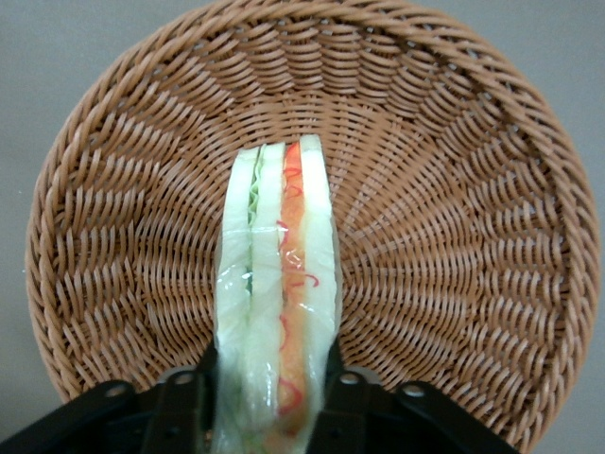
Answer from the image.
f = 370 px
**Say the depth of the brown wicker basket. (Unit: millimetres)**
around 221 mm

